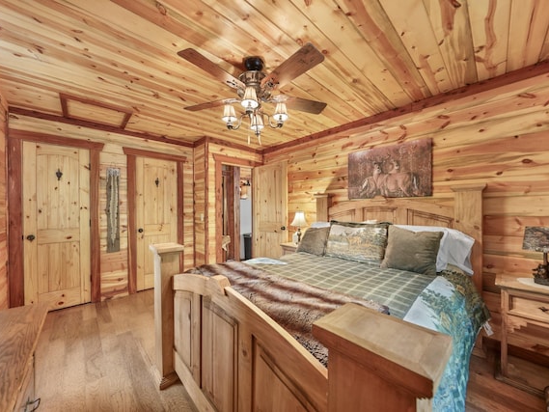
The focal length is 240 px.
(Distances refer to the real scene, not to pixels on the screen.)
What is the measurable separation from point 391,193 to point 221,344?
2.45 meters

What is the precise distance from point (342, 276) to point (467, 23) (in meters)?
1.88

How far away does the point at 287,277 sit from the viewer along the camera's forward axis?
5.79ft

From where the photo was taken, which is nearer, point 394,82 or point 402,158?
point 394,82

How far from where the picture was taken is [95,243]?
3075 millimetres

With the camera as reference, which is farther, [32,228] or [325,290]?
[32,228]

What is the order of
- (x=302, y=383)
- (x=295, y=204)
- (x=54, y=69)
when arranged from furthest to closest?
1. (x=295, y=204)
2. (x=54, y=69)
3. (x=302, y=383)

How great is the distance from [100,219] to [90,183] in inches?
19.6

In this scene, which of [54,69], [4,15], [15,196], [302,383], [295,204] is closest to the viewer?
[302,383]

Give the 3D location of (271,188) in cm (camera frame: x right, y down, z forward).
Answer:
(-6, -29, 397)

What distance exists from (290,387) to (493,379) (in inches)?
76.4

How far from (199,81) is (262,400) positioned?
7.68 ft

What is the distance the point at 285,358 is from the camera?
0.86 metres

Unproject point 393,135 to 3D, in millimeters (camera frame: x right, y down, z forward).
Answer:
(1397, -835, 2861)

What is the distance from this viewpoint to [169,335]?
169 centimetres

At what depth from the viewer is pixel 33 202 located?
268cm

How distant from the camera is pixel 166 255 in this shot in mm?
1645

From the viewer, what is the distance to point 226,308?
47.2 inches

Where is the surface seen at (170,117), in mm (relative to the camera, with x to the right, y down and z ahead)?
(-1337, -1134, 2956)

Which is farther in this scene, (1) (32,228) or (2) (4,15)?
(1) (32,228)

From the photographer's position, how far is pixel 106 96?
7.73ft

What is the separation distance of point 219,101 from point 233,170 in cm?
361

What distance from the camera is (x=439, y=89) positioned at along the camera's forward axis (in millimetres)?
2416
